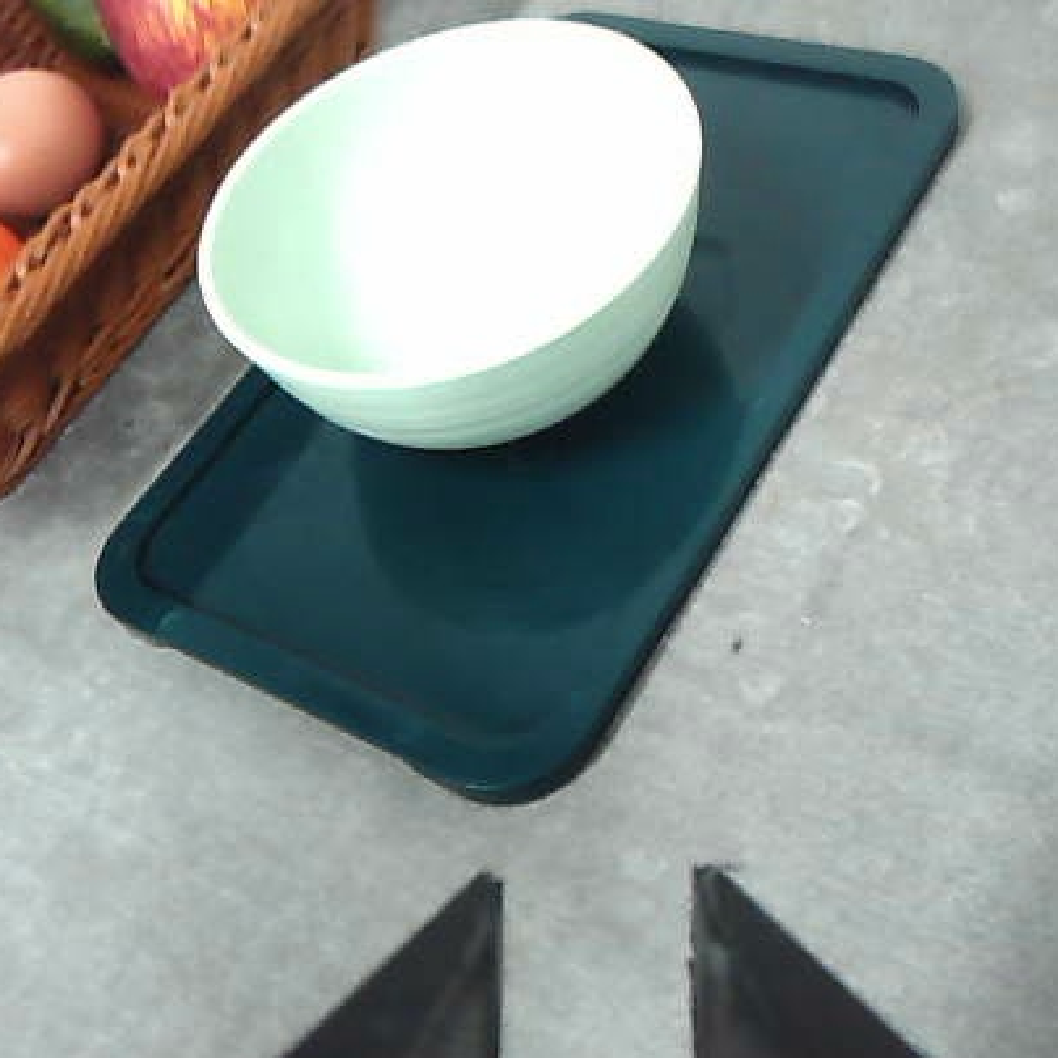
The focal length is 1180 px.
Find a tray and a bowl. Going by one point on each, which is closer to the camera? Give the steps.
Tray: pixel (462, 608), depth ≈ 30.9 cm
Bowl: pixel (446, 247), depth ≈ 35.5 cm
Comparison: 30.9 < 35.5
Closer to the camera: tray
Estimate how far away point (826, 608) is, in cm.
29.0
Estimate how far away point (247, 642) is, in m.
0.315
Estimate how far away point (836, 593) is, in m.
0.291
